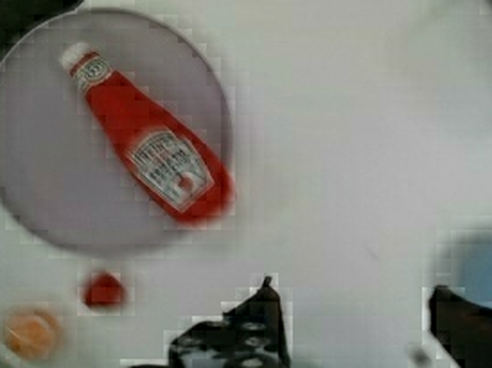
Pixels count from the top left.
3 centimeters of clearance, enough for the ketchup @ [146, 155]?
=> No
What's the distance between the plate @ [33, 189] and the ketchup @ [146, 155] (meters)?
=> 0.123 meters
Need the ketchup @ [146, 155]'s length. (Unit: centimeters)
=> 21.5 centimeters
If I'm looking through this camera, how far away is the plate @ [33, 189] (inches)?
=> 21.6 inches
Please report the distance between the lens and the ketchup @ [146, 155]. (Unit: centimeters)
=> 52.5 centimeters
